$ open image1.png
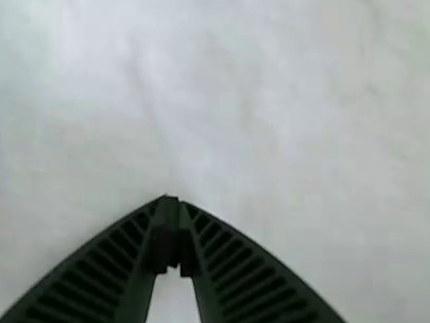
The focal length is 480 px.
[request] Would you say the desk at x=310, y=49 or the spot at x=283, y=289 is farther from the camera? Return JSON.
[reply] {"estimate": "desk at x=310, y=49"}
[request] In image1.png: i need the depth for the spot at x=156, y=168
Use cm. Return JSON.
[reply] {"estimate_cm": 12.3}
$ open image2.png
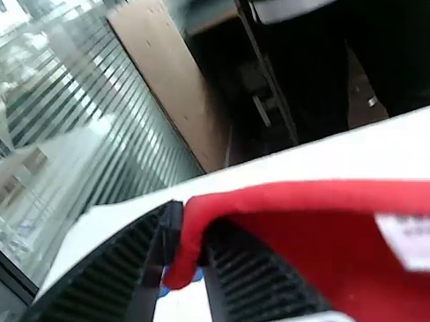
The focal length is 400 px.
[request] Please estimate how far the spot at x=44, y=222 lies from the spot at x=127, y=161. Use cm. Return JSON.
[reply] {"estimate_cm": 36.0}
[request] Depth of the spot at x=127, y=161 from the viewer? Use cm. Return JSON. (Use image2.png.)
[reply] {"estimate_cm": 114.1}
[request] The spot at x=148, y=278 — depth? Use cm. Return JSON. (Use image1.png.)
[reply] {"estimate_cm": 10.9}
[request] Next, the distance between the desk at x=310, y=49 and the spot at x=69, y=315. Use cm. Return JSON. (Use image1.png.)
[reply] {"estimate_cm": 7.9}
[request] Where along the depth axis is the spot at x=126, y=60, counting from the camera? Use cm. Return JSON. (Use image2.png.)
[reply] {"estimate_cm": 127.9}
